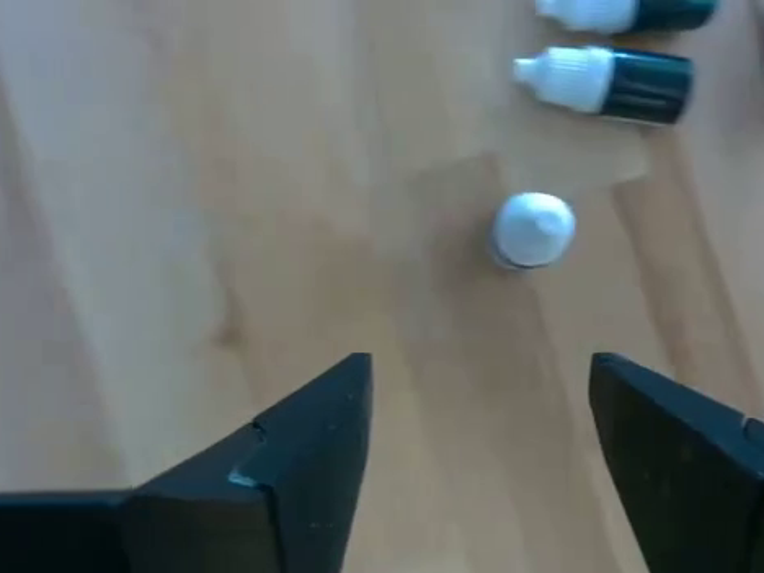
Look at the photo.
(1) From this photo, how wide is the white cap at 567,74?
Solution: 15 mm
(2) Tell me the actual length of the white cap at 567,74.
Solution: 26 mm
